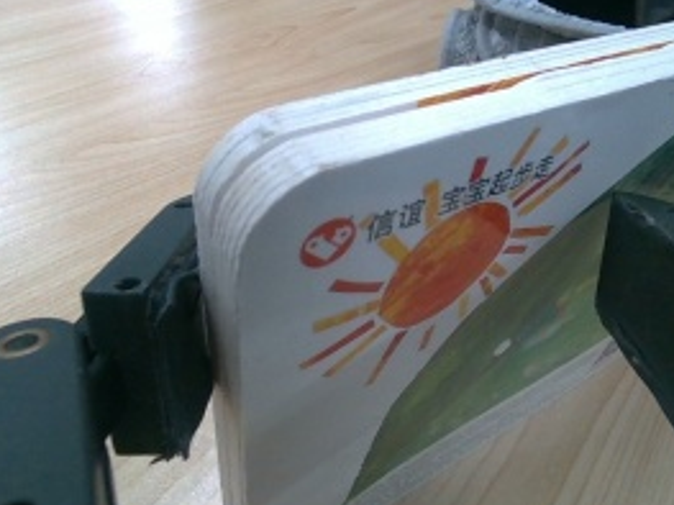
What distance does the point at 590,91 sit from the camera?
0.08 metres

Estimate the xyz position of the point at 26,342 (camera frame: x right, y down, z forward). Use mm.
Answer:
(-38, 11, 71)

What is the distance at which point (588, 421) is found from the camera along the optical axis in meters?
0.18

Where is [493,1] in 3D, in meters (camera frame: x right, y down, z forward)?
(0.084, -0.135, 0.287)

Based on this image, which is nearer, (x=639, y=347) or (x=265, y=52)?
(x=639, y=347)

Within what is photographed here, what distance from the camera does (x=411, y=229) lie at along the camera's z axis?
75 mm

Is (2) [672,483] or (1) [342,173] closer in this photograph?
(1) [342,173]

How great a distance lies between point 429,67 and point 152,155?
0.654 ft

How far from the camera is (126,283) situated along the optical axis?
0.247ft

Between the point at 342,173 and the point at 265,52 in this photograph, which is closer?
the point at 342,173

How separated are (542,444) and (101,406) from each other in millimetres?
142

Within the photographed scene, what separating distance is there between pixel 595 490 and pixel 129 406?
5.62 inches

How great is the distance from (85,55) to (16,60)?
0.04 metres

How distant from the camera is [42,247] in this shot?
0.22m

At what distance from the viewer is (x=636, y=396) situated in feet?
0.61

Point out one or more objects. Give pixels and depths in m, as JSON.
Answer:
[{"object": "book", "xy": [439, 193], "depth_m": 0.073}]

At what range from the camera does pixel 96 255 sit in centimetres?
21.9

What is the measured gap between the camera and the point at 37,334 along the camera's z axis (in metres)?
0.07
